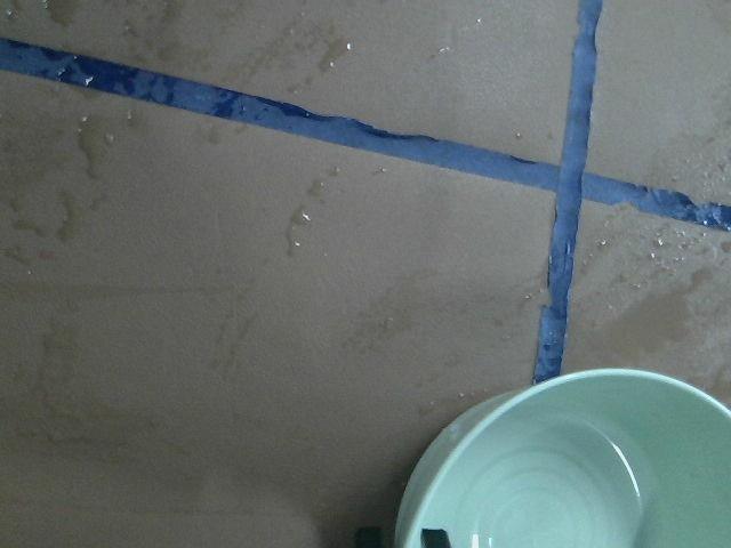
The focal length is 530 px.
[request] Relative to the camera, is the surface at (714, 494) farther off than the surface at (698, 93)?
[reply] no
